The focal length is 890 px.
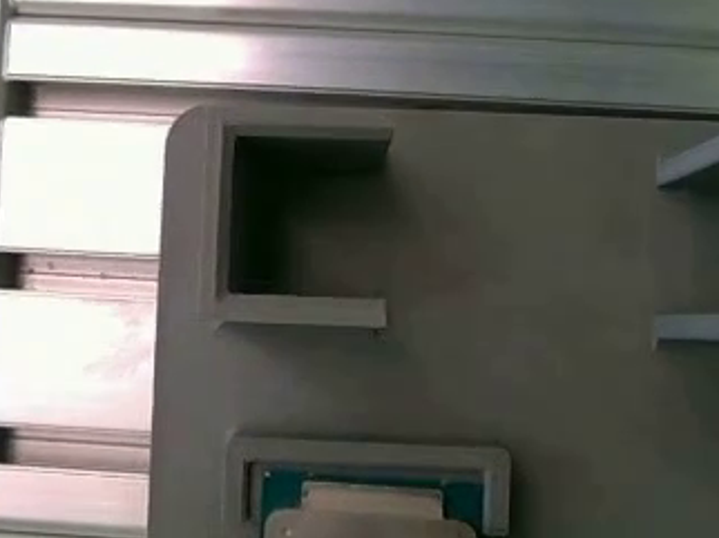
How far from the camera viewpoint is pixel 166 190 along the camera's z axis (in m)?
0.195

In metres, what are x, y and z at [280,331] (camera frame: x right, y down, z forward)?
(-0.017, 0.014, 0.193)

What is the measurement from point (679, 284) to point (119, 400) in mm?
126

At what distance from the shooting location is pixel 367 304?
0.510ft

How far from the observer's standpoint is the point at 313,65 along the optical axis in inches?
7.98

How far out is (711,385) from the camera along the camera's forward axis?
19.6 centimetres

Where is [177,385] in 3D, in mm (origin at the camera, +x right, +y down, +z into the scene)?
(-40, 25, 191)

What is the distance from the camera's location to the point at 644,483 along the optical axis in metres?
0.194

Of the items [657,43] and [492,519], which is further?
[657,43]

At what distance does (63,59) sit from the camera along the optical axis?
0.660 ft

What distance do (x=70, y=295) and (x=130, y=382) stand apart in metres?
0.024

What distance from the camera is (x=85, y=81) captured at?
0.201 metres

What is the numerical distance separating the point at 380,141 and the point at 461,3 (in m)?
0.061

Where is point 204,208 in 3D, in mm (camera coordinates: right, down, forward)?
(-28, -11, 156)

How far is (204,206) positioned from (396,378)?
0.062 metres

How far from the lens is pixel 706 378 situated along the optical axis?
7.72 inches

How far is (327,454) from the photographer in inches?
7.08

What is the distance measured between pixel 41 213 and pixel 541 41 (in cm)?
12.1

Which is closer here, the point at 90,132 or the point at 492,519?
the point at 492,519

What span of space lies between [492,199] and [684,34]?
0.060 meters
